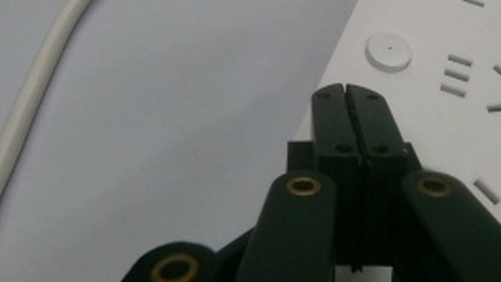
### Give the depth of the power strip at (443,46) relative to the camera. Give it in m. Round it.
I'd estimate 0.14 meters.

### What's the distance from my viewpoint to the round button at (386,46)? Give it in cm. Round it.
The camera is 13 centimeters from the round button at (386,46).

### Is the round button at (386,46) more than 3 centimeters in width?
No.

